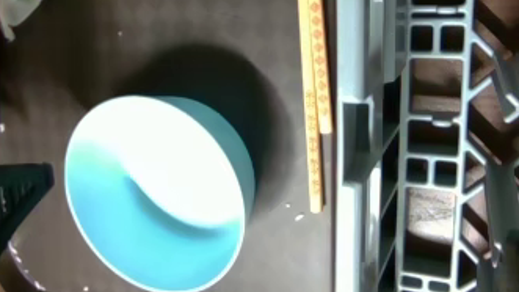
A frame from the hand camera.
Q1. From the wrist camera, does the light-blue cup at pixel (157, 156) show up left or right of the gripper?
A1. Going by the photo, left.

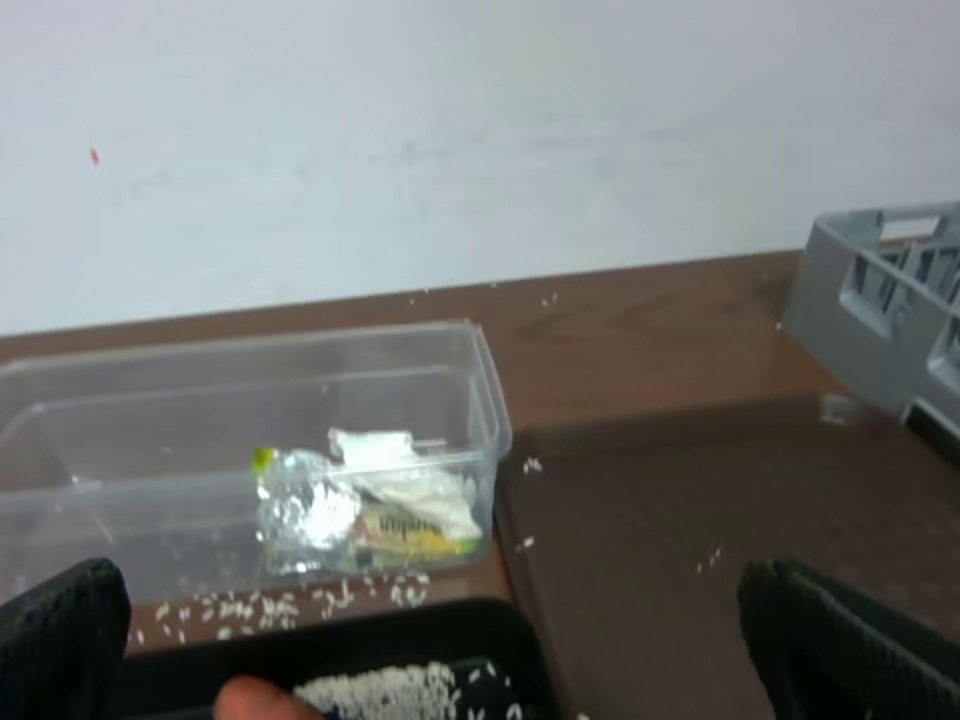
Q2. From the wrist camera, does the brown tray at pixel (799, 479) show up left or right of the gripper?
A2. Going by the photo, right.

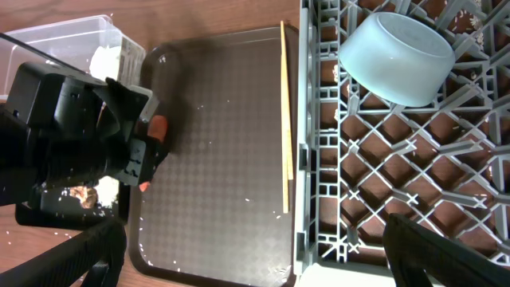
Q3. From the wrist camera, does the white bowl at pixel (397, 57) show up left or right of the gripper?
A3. Going by the photo, right.

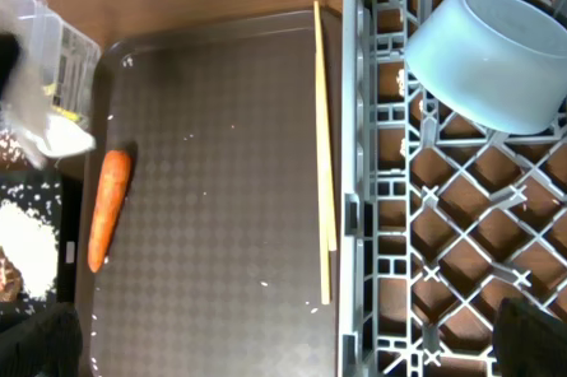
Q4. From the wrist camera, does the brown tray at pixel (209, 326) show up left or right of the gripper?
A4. Going by the photo, left.

